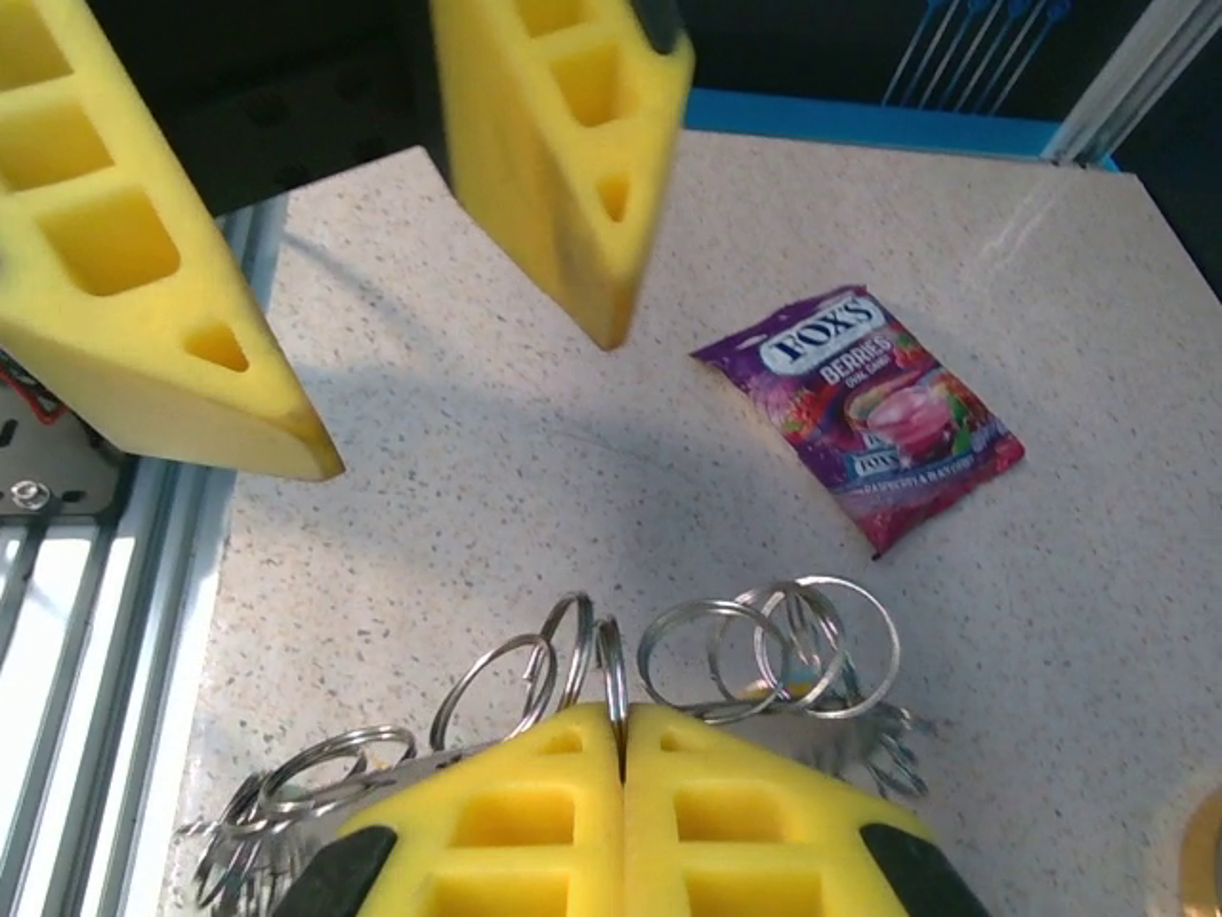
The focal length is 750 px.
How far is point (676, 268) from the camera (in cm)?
50.7
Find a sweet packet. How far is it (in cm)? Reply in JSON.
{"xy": [898, 438], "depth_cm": 42.4}
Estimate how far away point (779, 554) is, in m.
0.41
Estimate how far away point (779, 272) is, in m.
0.52
